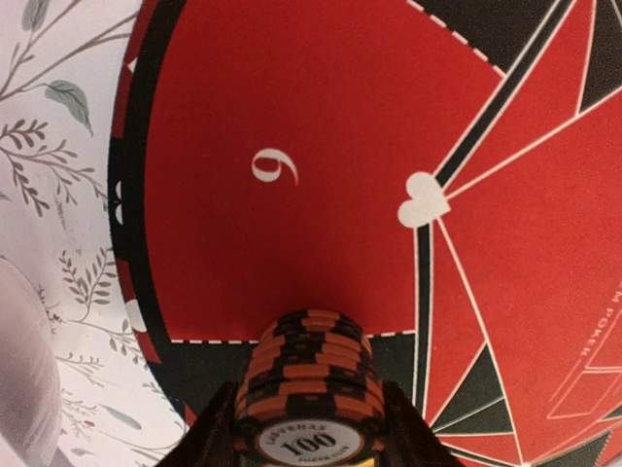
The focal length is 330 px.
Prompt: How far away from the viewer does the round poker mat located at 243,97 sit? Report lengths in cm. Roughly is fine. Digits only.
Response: 8

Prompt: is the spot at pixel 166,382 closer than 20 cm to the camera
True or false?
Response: True.

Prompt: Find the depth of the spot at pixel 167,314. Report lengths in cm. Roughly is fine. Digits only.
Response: 11

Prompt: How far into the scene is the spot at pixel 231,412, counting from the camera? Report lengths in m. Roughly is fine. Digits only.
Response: 0.08

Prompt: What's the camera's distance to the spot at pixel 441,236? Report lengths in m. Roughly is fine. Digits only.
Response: 0.09

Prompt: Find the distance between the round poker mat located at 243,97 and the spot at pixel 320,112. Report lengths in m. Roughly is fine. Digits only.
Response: 0.02

